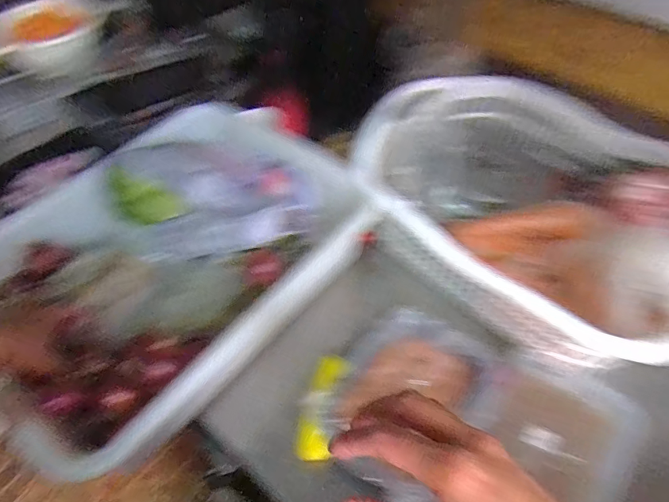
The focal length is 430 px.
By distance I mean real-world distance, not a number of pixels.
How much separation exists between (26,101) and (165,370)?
0.75m

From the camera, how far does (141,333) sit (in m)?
0.49

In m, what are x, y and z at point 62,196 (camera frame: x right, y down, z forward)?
(-0.374, -0.074, 0.568)

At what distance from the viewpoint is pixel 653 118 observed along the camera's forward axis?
2.110ft

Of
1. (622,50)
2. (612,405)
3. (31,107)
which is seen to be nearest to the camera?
(612,405)

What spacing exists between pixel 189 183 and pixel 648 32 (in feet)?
2.03

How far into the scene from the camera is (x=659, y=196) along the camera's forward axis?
55.5 centimetres

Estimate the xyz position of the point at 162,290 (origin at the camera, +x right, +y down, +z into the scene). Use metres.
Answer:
(-0.226, 0.053, 0.540)

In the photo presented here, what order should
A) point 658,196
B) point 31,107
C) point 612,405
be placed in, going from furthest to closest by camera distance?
point 31,107 → point 658,196 → point 612,405

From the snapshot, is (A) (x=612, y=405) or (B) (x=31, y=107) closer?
(A) (x=612, y=405)

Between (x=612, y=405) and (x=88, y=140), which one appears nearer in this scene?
(x=612, y=405)

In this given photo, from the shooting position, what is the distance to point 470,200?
558 millimetres

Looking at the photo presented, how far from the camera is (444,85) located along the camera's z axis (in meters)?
0.65

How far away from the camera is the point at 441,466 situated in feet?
0.63

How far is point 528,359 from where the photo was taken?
519mm

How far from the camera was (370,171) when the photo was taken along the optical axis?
605mm

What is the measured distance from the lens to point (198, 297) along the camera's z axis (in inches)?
21.41

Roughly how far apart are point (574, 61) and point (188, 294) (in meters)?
0.63

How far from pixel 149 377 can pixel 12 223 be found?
306mm

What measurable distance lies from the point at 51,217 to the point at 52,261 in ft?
0.21

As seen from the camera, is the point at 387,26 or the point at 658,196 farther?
the point at 387,26

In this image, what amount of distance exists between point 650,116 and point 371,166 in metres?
0.39

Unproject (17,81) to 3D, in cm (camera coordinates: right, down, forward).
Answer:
(-61.6, -32.4, 81.7)
